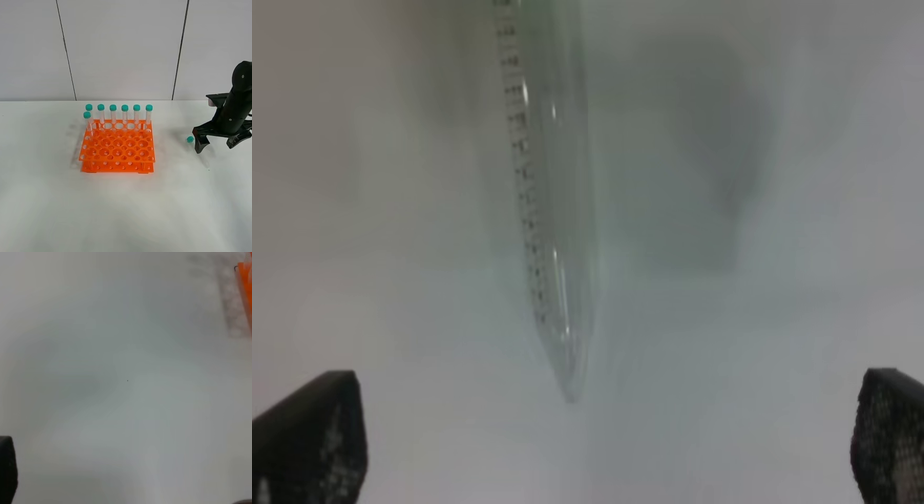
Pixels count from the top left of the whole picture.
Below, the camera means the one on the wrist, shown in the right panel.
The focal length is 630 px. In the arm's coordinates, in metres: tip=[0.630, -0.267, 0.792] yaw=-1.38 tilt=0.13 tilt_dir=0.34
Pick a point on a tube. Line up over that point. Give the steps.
Tube: pixel (550, 210)
Spot straight below the gripper: (605, 315)
Gap right in the image: about -0.015 m
Gap up in the image: about 0.028 m
Image right, in the arm's axes = (cos(yaw), sin(yaw)) = (cos(-1.38), sin(-1.38)) = (0.190, -0.982)
Image up, in the arm's axes = (-sin(yaw), cos(yaw)) = (0.982, 0.190)
Move = gap right * image right + gap up * image up = -0.015 * (0.190, -0.982) + 0.028 * (0.982, 0.190) = (0.025, 0.020) m
Target = tip + move = (0.630, -0.267) + (0.025, 0.020) = (0.655, -0.247) m
Length of the move = sqrt(0.025^2 + 0.020^2) = 0.032 m
Lined up to begin with (within 0.02 m)? 0.032 >= 0.02, so no
